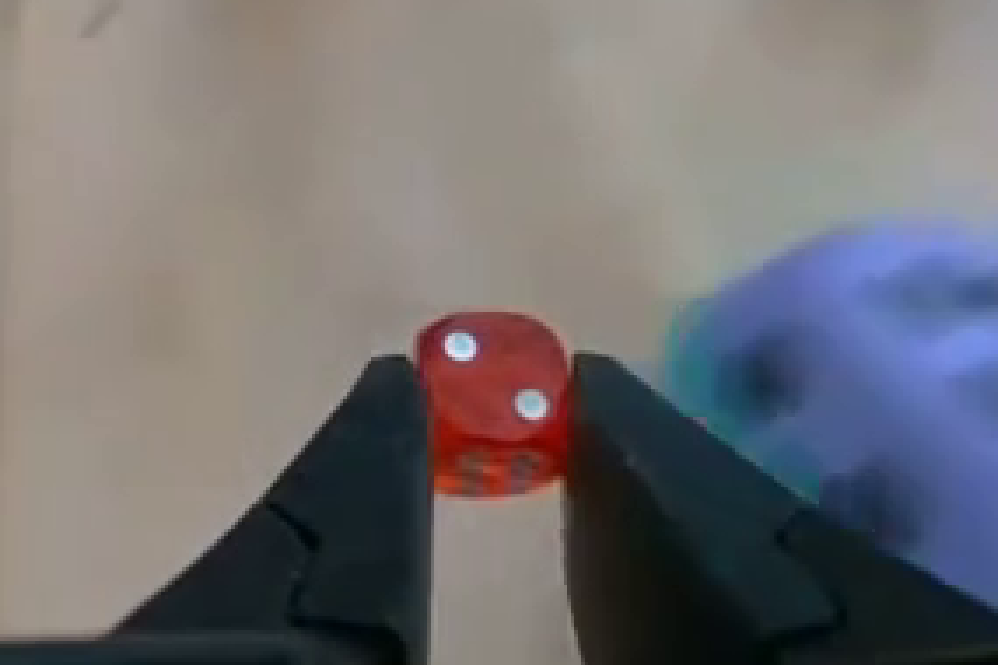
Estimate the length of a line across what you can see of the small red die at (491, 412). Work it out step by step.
Real size ≈ 1.7 cm
Endpoints: (491, 313), (491, 498)
Size in the image = 498 - 313 = 185 px
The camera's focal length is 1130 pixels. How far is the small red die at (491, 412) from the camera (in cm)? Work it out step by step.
Distance = focal length · real size / size in the image = 1130 · 1.7 / 185 = 10.4 cm
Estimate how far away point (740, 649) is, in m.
0.060
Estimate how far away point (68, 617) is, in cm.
22.7
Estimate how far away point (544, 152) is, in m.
0.369
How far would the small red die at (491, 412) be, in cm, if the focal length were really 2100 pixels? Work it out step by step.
Distance = focal length · real size / size in the image = 2100 · 1.7 / 185 = 19.3 cm
